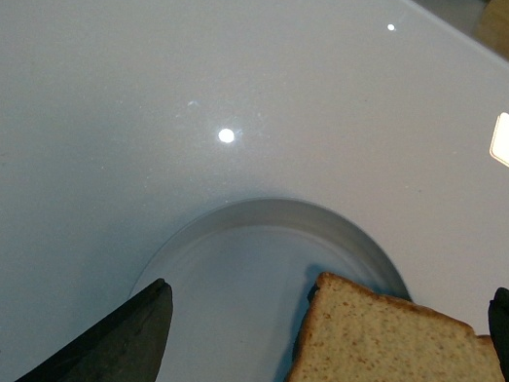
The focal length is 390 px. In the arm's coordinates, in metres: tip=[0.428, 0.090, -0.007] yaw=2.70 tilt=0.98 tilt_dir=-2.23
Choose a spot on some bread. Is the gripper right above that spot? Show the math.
Bread: at (396, 375)
Going straight down, the gripper lands at: (217, 350)
Error right in the picture ~ 0.108 m
Error up in the picture ~ -0.014 m
Picture right, in the arm's axes = (cos(yaw), sin(yaw)) = (cos(2.70), sin(2.70)) = (-0.904, 0.427)
Picture up, in the arm's axes = (-sin(yaw), cos(yaw)) = (-0.427, -0.904)
Move = error right * picture right + error up * picture up = 0.108 * (-0.904, 0.427) + (-0.014) * (-0.427, -0.904) = (-0.092, 0.059) m
Target = tip + move = (0.428, 0.090) + (-0.092, 0.059) = (0.336, 0.149) m
Distance to move = sqrt((-0.092)**2 + 0.059**2) = 0.109 m
Lined up (within 0.02 m)? 0.109 >= 0.02, so no
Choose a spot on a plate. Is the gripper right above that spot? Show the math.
Plate: at (227, 268)
Going straight down, the gripper lands at: (217, 350)
Error right in the picture ~ 0.001 m
Error up in the picture ~ 0.055 m
Picture right, in the arm's axes = (cos(yaw), sin(yaw)) = (cos(2.70), sin(2.70)) = (-0.904, 0.427)
Picture up, in the arm's axes = (-sin(yaw), cos(yaw)) = (-0.427, -0.904)
Move = error right * picture right + error up * picture up = 0.001 * (-0.904, 0.427) + 0.055 * (-0.427, -0.904) = (-0.024, -0.049) m
Target = tip + move = (0.428, 0.090) + (-0.024, -0.049) = (0.404, 0.041) m
Distance to move = sqrt((-0.024)**2 + (-0.049)**2) = 0.055 m
Lined up (within 0.02 m)? 0.055 >= 0.02, so no
